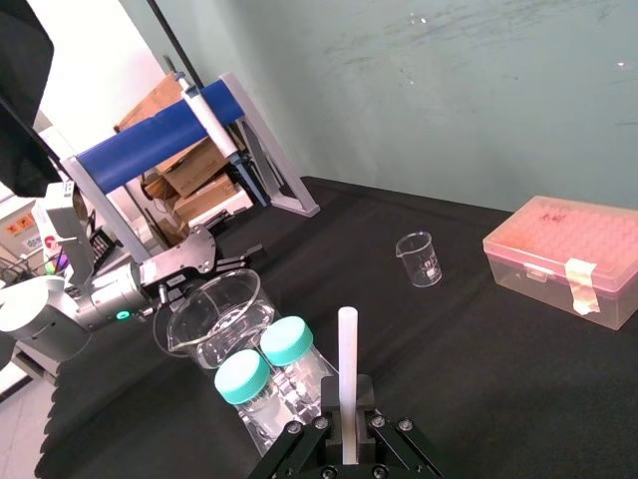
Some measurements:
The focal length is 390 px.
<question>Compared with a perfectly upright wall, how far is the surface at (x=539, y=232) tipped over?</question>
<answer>approximately 88°</answer>
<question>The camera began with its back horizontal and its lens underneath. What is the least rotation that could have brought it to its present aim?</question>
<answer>approximately 64°</answer>
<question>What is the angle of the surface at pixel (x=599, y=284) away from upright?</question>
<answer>approximately 6°</answer>
